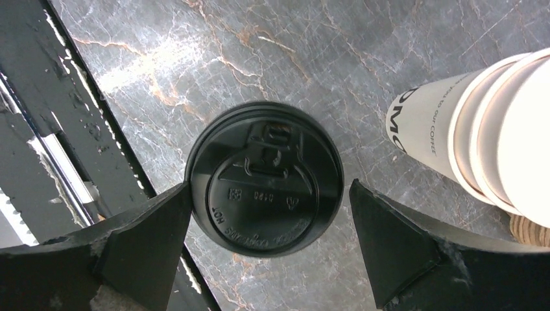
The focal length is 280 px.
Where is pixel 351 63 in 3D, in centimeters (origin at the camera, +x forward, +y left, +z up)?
(25.5, -7.1, 8.5)

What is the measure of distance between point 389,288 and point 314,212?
59 millimetres

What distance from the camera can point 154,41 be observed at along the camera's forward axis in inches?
9.49

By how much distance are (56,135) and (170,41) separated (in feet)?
0.442

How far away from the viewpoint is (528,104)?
0.122 meters

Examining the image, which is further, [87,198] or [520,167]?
[87,198]

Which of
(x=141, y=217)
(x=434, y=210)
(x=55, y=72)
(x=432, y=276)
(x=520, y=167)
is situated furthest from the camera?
(x=434, y=210)

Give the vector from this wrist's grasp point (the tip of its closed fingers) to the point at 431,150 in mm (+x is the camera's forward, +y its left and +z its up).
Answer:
(36, -106, 21)

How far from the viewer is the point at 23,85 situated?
0.241 meters

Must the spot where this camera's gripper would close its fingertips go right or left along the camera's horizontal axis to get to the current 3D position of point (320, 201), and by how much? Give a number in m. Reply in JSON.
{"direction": "right", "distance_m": 0.027}

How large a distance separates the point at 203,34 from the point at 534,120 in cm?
23.1

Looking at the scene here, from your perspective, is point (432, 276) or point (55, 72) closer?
point (432, 276)

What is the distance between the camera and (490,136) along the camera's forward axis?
131 millimetres

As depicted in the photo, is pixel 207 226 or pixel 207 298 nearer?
pixel 207 226

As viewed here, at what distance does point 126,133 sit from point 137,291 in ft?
0.652

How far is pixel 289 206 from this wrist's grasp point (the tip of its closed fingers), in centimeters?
1.4

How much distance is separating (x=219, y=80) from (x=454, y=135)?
0.186 m

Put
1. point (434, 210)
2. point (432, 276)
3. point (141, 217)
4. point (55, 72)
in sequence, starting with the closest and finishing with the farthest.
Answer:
point (432, 276) < point (141, 217) < point (55, 72) < point (434, 210)

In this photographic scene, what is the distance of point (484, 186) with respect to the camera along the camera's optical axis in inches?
5.76

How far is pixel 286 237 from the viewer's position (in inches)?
6.07

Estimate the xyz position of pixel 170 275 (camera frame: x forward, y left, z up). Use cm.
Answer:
(11.8, 4.4, -5.1)

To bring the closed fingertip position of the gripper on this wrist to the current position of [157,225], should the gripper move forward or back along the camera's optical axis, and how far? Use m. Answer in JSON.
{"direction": "back", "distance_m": 0.045}

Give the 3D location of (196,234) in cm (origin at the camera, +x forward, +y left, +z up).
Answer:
(27.8, 7.7, -7.8)

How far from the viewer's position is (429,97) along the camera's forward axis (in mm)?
196

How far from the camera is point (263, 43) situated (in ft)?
0.810

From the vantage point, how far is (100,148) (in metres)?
0.256

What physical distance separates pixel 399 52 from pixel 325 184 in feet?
0.578
